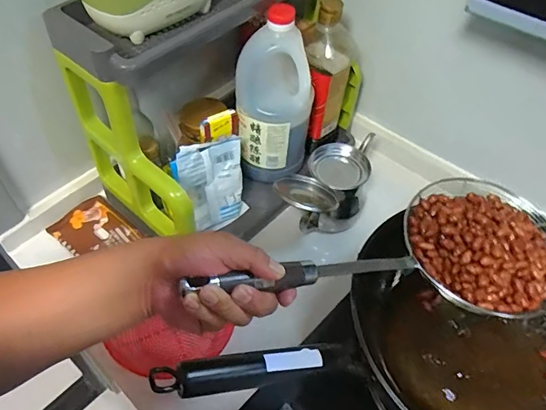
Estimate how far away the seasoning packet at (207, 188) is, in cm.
69.5
